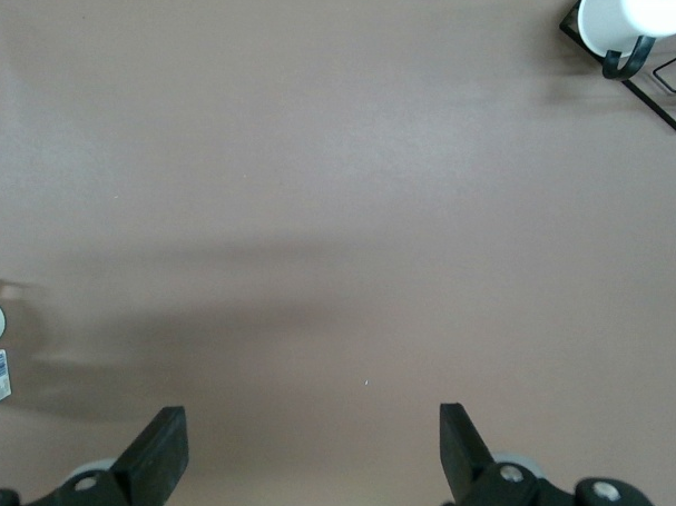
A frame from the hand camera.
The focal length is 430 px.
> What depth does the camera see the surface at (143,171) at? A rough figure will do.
Looks like 589 mm.
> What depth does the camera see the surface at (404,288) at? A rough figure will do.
Looks like 608 mm.
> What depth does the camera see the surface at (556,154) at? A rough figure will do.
Looks like 575 mm.
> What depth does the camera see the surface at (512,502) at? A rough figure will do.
Looks like 94 mm.
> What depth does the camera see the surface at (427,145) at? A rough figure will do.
Looks like 577 mm.
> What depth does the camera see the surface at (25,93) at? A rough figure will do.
Looks like 575 mm.
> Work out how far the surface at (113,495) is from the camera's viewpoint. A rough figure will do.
Looks like 100 mm.
